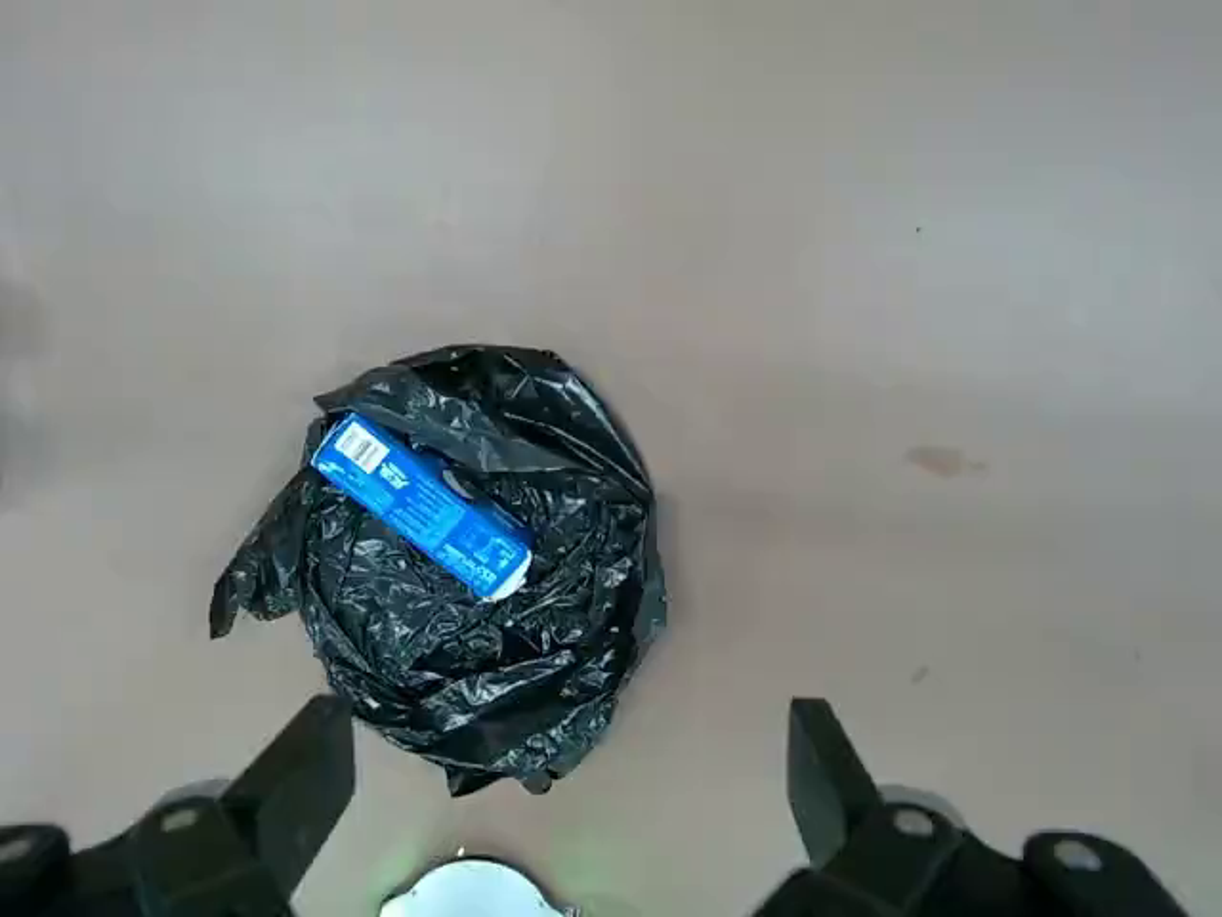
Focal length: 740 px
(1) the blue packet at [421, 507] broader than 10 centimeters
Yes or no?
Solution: No.
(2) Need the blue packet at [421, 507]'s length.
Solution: 18.8 centimeters.
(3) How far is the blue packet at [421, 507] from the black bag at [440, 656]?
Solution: 16.2 centimeters.
